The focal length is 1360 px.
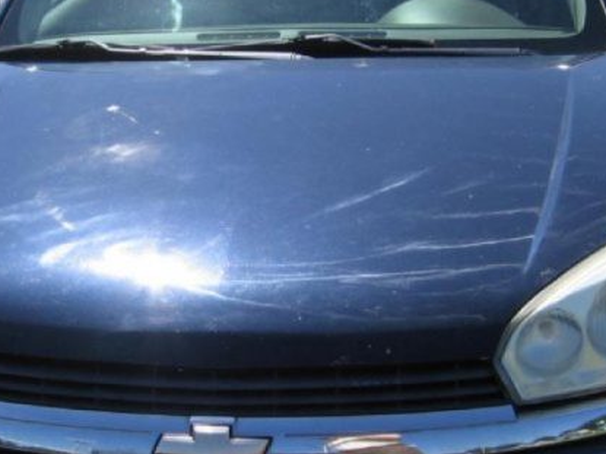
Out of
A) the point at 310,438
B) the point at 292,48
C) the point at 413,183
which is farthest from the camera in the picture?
the point at 292,48

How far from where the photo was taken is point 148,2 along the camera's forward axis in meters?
4.10

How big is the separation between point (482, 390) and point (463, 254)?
0.29m

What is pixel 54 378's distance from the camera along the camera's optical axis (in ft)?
8.39

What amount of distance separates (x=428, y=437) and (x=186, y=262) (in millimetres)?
586

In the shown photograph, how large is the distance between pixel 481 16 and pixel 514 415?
1.74 metres

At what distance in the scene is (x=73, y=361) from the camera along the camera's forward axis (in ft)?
8.37

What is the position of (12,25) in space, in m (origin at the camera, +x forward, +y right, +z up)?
(4.05, -0.87, 0.61)

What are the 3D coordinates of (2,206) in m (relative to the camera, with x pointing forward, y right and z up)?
(2.91, -0.65, 0.04)

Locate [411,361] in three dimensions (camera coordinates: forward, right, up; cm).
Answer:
(252, 20, -25)

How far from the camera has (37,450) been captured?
8.19 ft

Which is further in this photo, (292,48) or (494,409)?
(292,48)

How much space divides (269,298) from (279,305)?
0.03 metres

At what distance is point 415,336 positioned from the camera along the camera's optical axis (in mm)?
2522

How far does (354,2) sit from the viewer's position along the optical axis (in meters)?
4.06

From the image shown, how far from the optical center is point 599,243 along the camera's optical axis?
2.73 meters

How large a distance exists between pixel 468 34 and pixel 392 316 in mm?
1512

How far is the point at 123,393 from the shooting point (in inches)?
99.7

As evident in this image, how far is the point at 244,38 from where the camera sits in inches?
151

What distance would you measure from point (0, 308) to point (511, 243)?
1.01m

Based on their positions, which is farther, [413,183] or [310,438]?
[413,183]

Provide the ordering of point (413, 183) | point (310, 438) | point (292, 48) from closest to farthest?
point (310, 438)
point (413, 183)
point (292, 48)

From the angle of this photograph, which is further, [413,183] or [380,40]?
[380,40]
